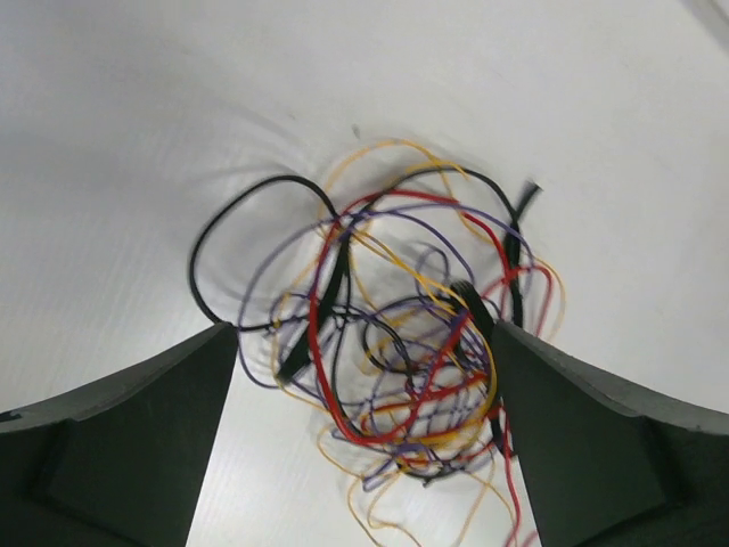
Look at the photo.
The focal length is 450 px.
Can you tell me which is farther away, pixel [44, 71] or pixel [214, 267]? pixel [214, 267]
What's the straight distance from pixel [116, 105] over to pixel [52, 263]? ~0.075 m
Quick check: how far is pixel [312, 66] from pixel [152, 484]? ~0.185 m
